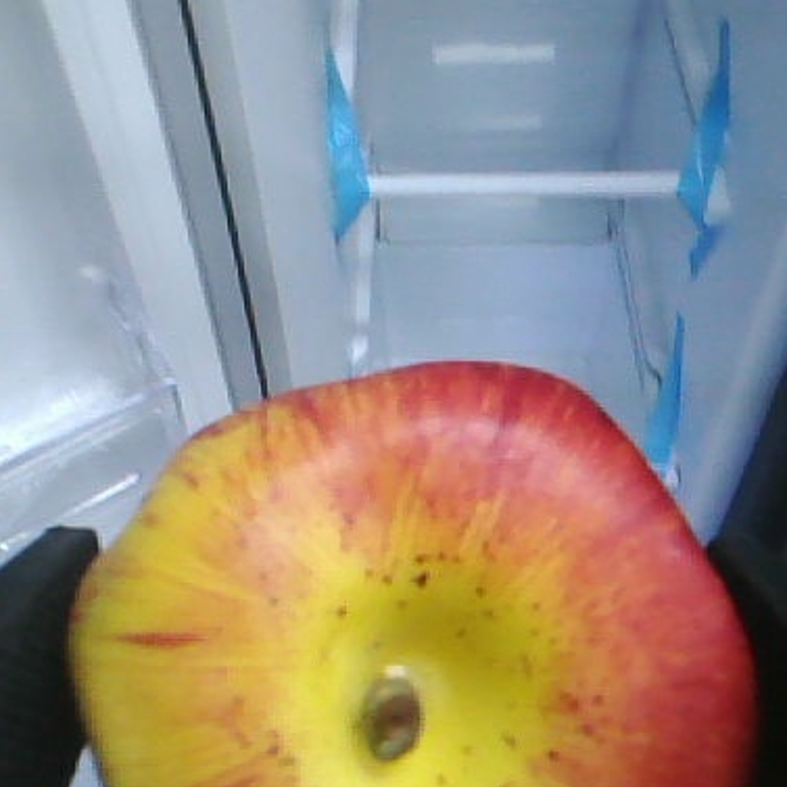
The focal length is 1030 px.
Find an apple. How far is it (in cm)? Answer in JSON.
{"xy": [410, 633], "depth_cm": 9.5}
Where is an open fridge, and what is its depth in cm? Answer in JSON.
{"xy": [512, 69], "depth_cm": 107.6}
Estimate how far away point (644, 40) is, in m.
1.005
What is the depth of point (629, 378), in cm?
104.1
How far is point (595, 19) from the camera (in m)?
1.030
